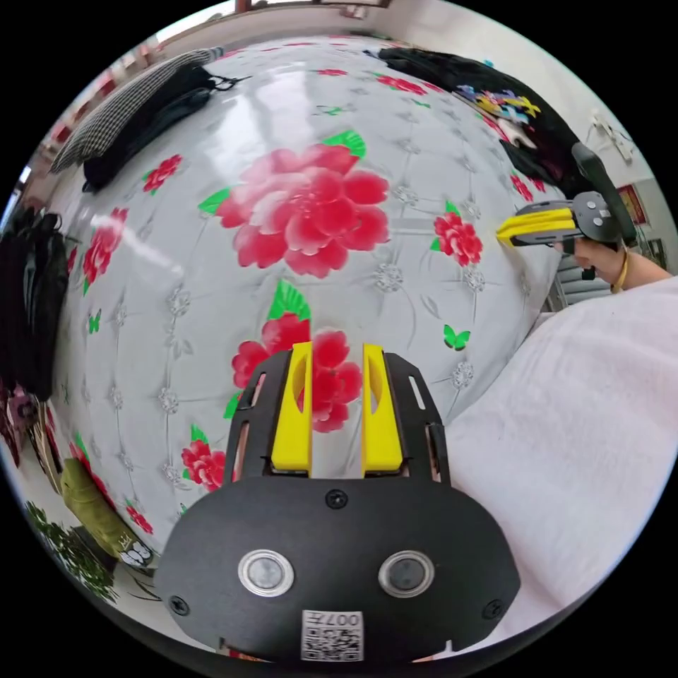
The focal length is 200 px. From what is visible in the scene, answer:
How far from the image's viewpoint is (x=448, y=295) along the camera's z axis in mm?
217

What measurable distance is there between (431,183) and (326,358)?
28.5 centimetres

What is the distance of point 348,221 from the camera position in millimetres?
203

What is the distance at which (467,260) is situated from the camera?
0.717 feet

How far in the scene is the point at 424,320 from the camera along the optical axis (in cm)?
21.5

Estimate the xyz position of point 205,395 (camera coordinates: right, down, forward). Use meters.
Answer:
(-0.160, 0.059, 0.196)

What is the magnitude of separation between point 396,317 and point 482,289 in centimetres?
13.6

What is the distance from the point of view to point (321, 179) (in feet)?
0.647

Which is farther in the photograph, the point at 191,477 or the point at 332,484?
the point at 191,477

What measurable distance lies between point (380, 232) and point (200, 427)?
320 mm

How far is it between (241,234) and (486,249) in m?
0.328

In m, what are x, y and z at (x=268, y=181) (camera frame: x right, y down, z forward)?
(-0.093, -0.206, 0.190)

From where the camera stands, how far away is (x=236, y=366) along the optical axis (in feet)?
0.652

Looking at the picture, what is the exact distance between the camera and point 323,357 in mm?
207

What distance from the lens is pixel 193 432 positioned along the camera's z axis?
19.6 cm

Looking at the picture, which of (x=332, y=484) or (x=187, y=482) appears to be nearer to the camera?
(x=332, y=484)

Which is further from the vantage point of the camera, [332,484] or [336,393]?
[336,393]

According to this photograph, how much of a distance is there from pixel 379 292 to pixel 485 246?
18.9 centimetres

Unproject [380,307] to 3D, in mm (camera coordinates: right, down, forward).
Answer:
(42, -40, 210)

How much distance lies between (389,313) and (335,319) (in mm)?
60

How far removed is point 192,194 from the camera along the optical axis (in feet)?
0.587
